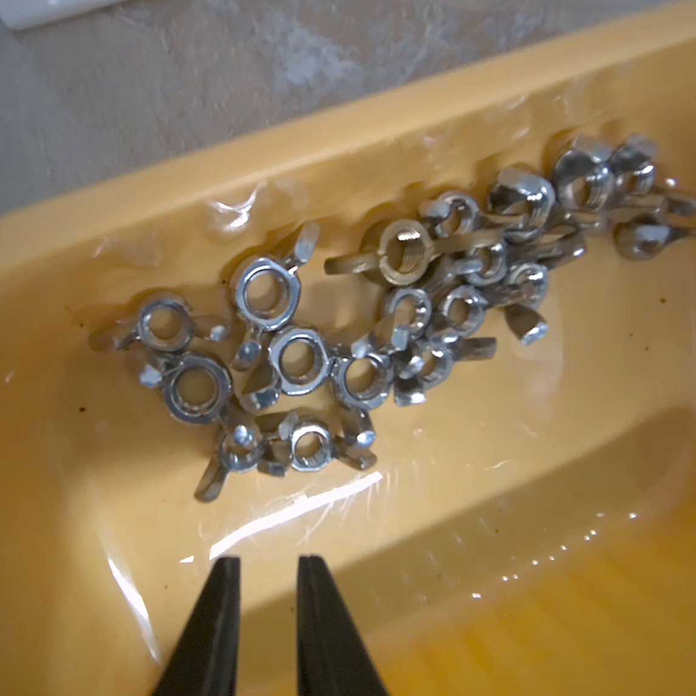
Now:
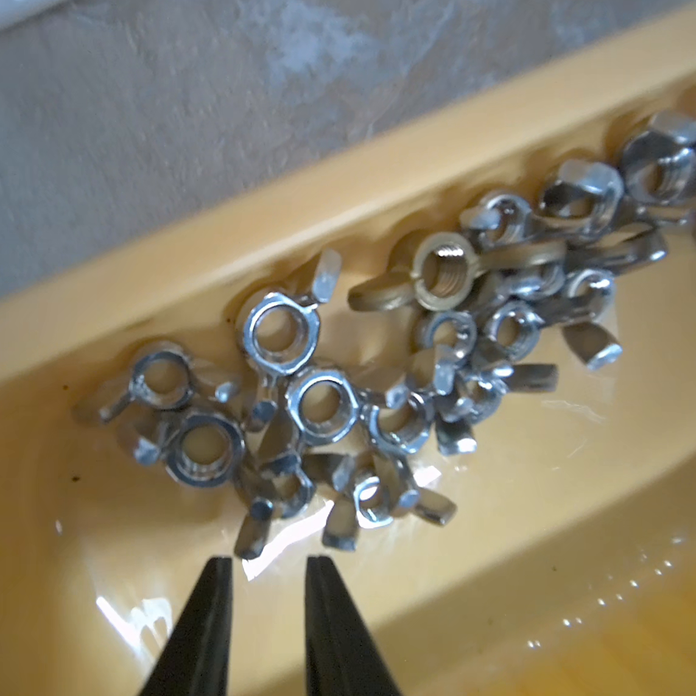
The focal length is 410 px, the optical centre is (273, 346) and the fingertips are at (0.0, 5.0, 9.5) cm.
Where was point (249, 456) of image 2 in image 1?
[234, 397]
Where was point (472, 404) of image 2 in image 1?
[424, 365]
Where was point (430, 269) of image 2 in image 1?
[394, 250]
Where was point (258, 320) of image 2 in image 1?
[248, 279]
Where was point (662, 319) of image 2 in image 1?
[591, 315]
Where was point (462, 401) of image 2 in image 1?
[415, 360]
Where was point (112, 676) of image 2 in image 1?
[98, 591]
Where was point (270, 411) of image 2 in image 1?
[256, 352]
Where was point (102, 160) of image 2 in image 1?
[130, 135]
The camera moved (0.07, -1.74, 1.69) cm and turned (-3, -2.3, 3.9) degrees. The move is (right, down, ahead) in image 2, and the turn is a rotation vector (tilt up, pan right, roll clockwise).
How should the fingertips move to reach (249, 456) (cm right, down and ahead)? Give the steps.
Match in image 1: (234, 397)
Lens distortion: small
Corrected for the turn = (234, 397) rotated by (3, 2.3, -3.9) degrees = (254, 377)
Parallax in y = 377 − 456 = -79 px
Pixels from centre = 377 − 346 = 31 px
Depth = (focal length × move down − pixels from centre × move ahead) / parallax = (410 × (-1.74) − 31 × 1.69) / (-79) = (-713.4 − 52.39) / (-79) = -765.79 / (-79) = 9.7 cm
Right of the camera = (x − centre x) × depth / focal length = (249 − 273) × 9.7 / 410 = -0.6 cm
Down from the camera = (y − centre y) × depth / focal length = (456 − 346) × 9.7 / 410 = 2.6 cm
Offset = (right, down, depth) − fingertips = (-0.6, 2.6, 9.7) − (0.0, 5.0, 9.5) = (-0.6, -2.4, 0.2) cm
If I closed now, would that point be between the fingertips? no
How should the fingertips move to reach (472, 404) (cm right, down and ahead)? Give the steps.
Match in image 1: (424, 365)
Lens distortion: small
Corrected for the turn = (424, 365) rotated by (3, 2.3, -3.9) degrees = (443, 333)
Parallax in y = 333 − 404 = -71 px
Pixels from centre = 333 − 346 = -13 px
Depth = (focal length × move down − pixels from centre × move ahead) / parallax = (410 × (-1.74) − (-13) × 1.69) / (-71) = (-713.4 − (-21.97)) / (-71) = -691.43 / (-71) = 9.7 cm
Right of the camera = (x − centre x) × depth / focal length = (472 − 273) × 9.7 / 410 = 4.7 cm
Down from the camera = (y − centre y) × depth / focal length = (404 − 346) × 9.7 / 410 = 1.4 cm
Offset = (right, down, depth) − fingertips = (4.7, 1.4, 9.7) − (0.0, 5.0, 9.5) = (4.7, -3.6, 0.2) cm
If I closed now, would that point be between the fingertips? no
